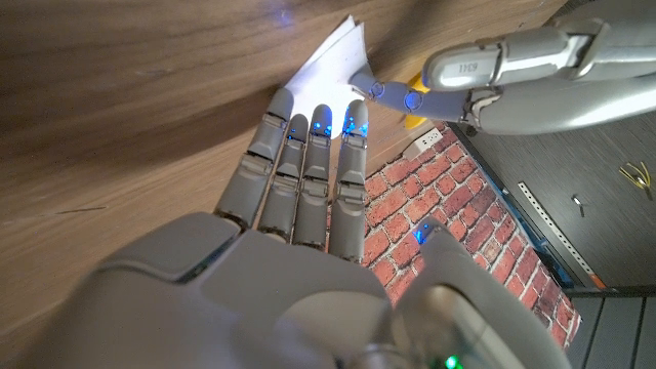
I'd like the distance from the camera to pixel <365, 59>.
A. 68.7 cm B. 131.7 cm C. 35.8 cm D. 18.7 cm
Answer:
D
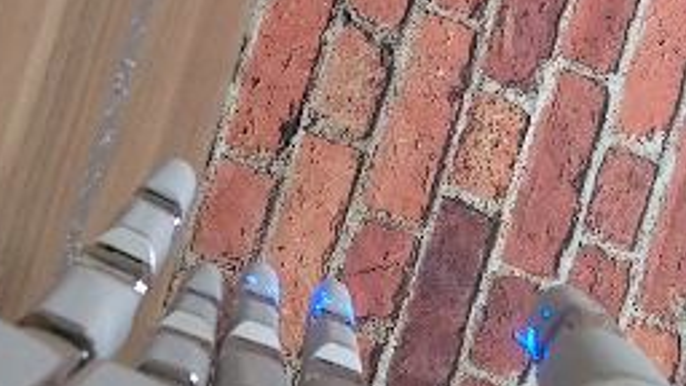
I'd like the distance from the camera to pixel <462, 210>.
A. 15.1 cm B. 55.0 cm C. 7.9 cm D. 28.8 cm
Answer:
B
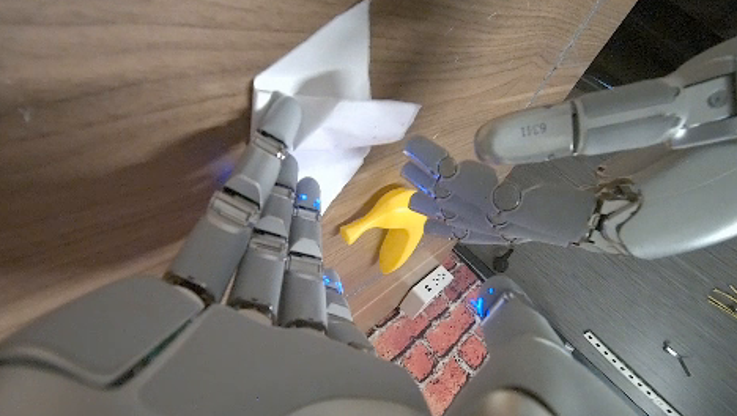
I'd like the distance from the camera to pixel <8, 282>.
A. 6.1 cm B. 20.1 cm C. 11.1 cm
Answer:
C
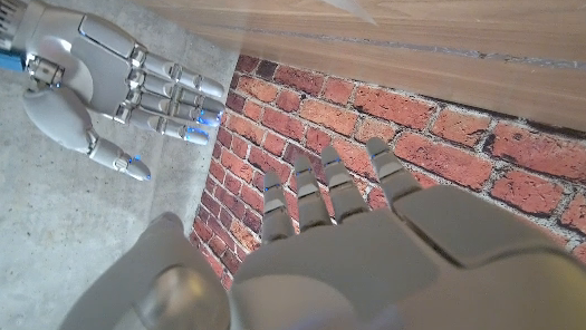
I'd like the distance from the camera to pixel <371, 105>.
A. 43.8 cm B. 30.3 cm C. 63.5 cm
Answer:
C
